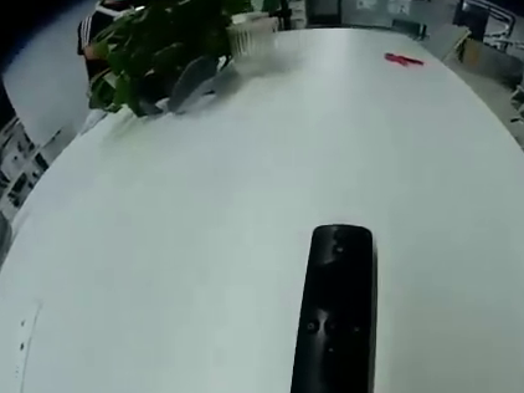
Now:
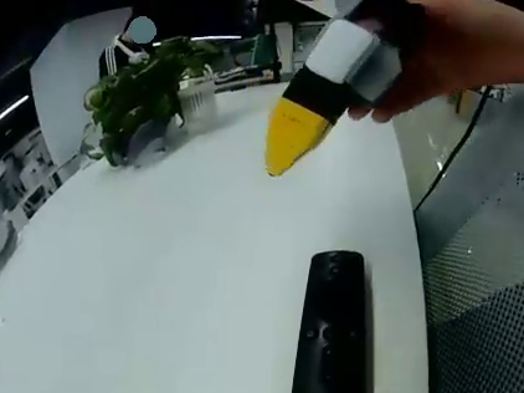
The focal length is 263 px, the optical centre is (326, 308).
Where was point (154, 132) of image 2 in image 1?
[204, 72]
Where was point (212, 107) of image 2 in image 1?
[267, 46]
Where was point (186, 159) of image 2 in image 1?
[266, 103]
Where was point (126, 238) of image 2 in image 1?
[242, 206]
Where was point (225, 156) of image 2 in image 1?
[328, 103]
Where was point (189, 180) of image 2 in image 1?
[300, 130]
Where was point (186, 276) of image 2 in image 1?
[414, 274]
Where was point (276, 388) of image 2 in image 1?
out of view
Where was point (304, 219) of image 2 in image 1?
[494, 208]
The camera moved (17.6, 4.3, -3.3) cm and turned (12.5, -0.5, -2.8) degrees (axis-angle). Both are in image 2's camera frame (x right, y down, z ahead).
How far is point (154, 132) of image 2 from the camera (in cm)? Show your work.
Match in image 1: (204, 72)
Lens distortion: too large to triangulate
Estimated depth ≈ 34.5 cm
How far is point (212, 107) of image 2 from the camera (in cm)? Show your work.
Match in image 1: (267, 46)
Lens distortion: too large to triangulate
Estimated depth ≈ 42.8 cm
